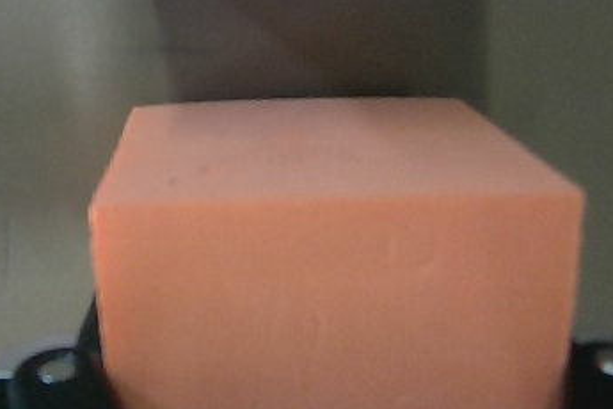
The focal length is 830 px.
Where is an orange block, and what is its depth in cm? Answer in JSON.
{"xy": [338, 278], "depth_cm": 10.6}
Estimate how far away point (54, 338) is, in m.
0.128
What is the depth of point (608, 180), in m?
0.174
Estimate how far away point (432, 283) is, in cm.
10.7
